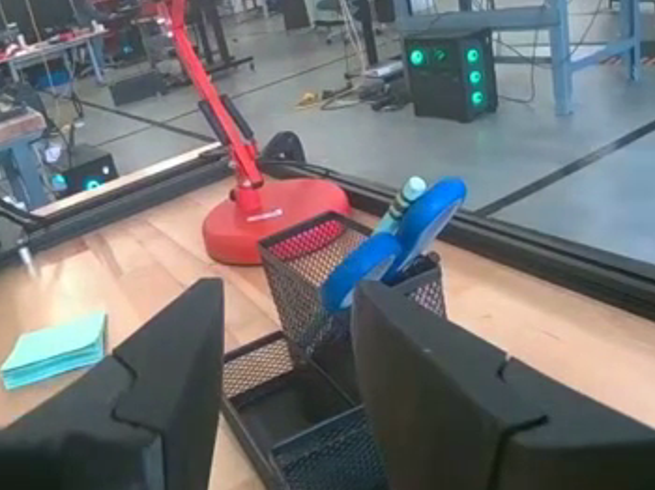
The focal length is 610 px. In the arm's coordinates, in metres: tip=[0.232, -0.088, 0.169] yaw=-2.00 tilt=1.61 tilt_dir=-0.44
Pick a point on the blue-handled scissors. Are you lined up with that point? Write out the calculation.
Blue-handled scissors: at (407, 236)
Going straight down, the gripper lands: below the image
Error right in the image ≈ 0.045 m
Error up in the image ≈ 0.127 m
Image right, in the arm's axes = (cos(yaw), sin(yaw)) = (cos(-2.00), sin(-2.00)) = (-0.416, -0.909)
Image up, in the arm's axes = (-sin(yaw), cos(yaw)) = (0.909, -0.416)
Move = error right × image right + error up × image up = 0.045 × (-0.416, -0.909) + 0.127 × (0.909, -0.416) = (0.097, -0.094) m
New position = tip + move = (0.232, -0.088) + (0.097, -0.094) = (0.329, -0.182) m
Distance to move = √(0.097² + (-0.094)²) = 0.135 m
Lined up (within 0.02 m)? 0.135 ≥ 0.02, so no
